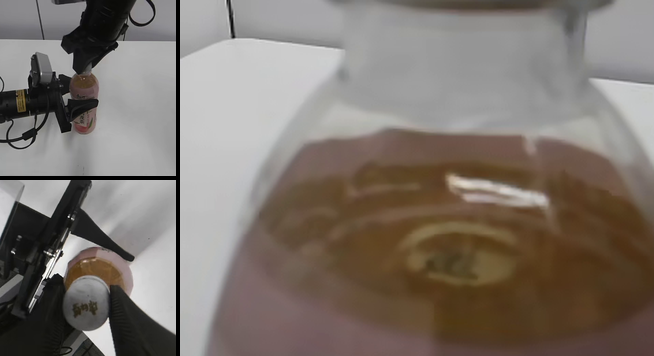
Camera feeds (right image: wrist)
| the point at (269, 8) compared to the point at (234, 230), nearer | the point at (234, 230) |
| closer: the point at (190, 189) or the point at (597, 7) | the point at (190, 189) |
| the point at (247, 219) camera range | 37.9 cm |
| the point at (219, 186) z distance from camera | 42.1 cm |
